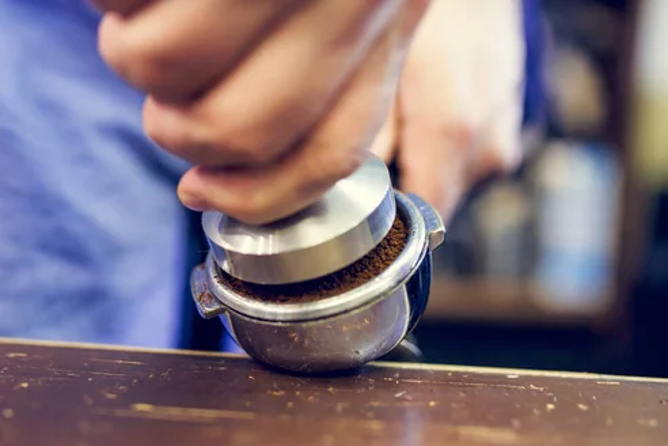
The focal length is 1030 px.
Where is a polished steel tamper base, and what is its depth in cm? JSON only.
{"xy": [308, 231], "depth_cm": 31.9}
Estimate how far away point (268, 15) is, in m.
0.27
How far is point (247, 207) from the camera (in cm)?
30.7
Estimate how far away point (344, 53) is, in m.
0.28
